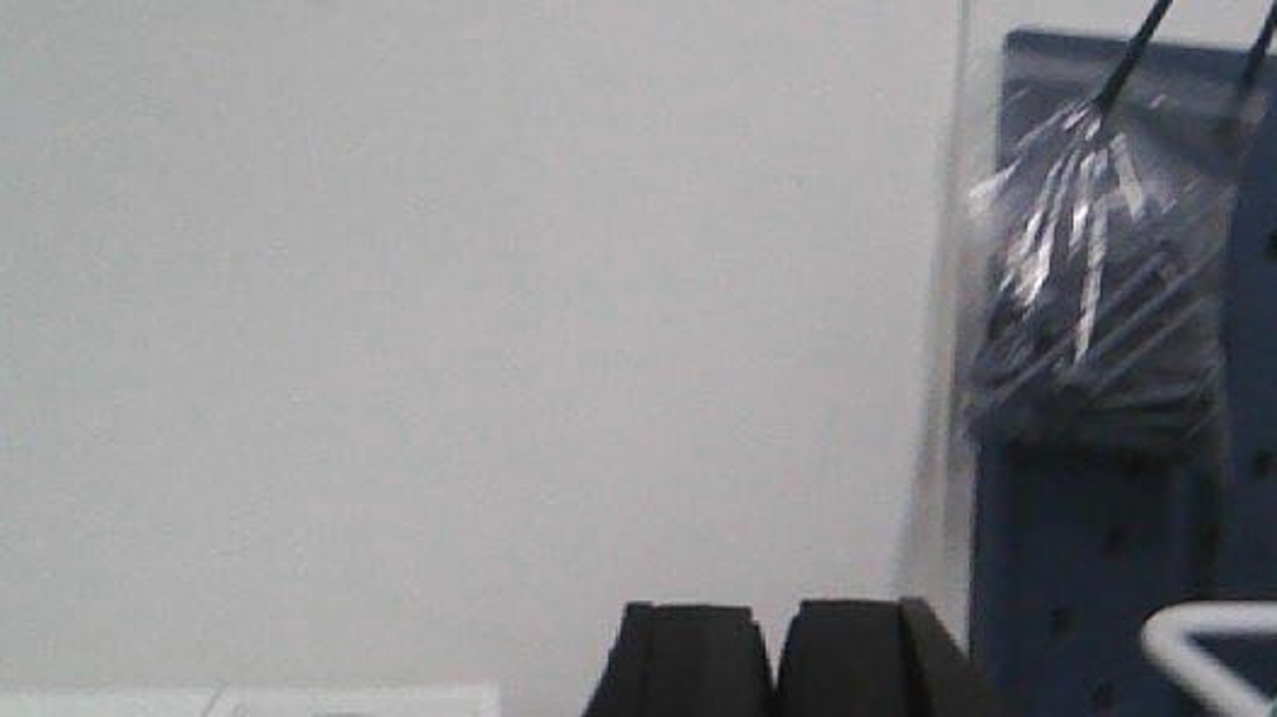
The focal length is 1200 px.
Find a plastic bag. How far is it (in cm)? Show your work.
Location: (1108, 207)
Edges: (1086, 449), (1125, 93)
Span in pixels = √((1125 - 1086)² + (449 - 93)²) = 358 px
Real span ≈ 23.2 cm
Depth = focal length × real span / span in pixels = 1200 × 23.2 / 358 = 77.8 cm
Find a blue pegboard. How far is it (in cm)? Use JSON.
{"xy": [1094, 541], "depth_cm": 81.9}
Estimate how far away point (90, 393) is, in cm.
72.0
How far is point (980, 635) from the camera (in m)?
0.82
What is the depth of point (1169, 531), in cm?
82.9
